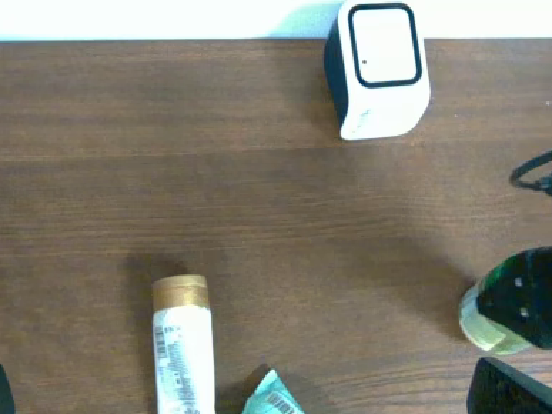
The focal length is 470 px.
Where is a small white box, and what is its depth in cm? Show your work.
Location: (377, 74)
Opposite edges: (366, 4), (386, 136)
Size in pixels = sqrt((386 - 366)^2 + (136 - 4)^2) = 134 px
Actual size ≈ 13.6 cm
Depth = focal length * actual size / size in pixels = 470 * 13.6 / 134 = 47.7 cm
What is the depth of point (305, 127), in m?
0.508
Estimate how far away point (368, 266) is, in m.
0.461
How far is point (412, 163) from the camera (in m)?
0.510
